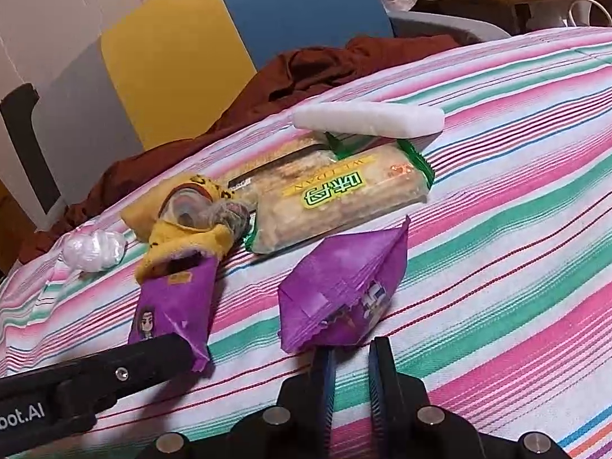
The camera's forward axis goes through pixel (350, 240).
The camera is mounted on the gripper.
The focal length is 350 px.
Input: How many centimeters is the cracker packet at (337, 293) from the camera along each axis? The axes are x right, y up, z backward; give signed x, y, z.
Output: [-0.4, -1.1, -10.6]
